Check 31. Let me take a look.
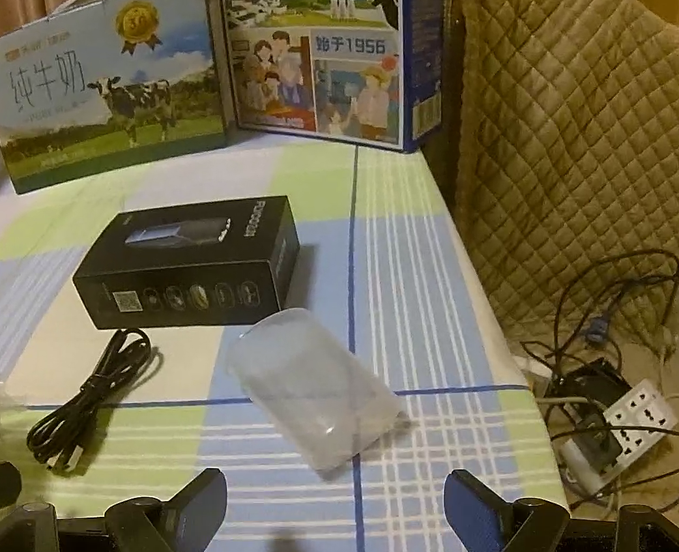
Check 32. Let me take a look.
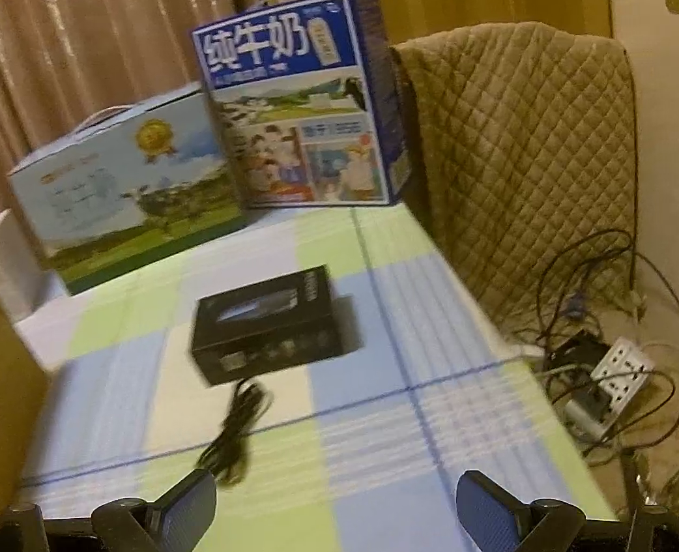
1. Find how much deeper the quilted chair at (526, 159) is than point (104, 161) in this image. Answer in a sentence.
The difference in camera distance, the quilted chair at (526, 159) minus point (104, 161), is 160 millimetres.
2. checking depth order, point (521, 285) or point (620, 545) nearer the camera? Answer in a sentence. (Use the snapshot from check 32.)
Checking point (521, 285) against point (620, 545), the one with less depth is point (620, 545).
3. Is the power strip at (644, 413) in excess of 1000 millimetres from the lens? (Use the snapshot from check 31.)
no
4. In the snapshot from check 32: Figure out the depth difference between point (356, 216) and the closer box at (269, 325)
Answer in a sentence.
Point (356, 216) is farther from the camera than the box at (269, 325) by 223 millimetres.
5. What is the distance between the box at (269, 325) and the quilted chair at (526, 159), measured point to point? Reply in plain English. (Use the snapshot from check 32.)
Straight-line distance, the box at (269, 325) to the quilted chair at (526, 159): 522 millimetres.
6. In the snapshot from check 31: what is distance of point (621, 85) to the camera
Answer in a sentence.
Along the camera's viewing axis, point (621, 85) is 523 millimetres out.
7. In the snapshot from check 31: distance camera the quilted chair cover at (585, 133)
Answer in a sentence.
The distance between the lens and the quilted chair cover at (585, 133) is 554 millimetres.
